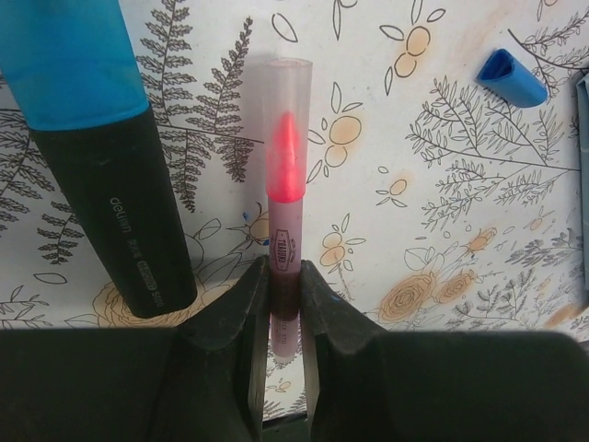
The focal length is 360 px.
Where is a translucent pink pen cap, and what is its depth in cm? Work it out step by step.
Position in the image: (285, 75)
Edges: (264, 130), (307, 130)
Span in pixels = 307 - 264 = 43 px
Real span: about 1.2 cm
Depth = focal length * real span / span in pixels = 360 * 1.2 / 43 = 10.0 cm
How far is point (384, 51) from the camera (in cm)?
11.6
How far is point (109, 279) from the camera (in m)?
0.125
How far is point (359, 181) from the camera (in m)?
0.145
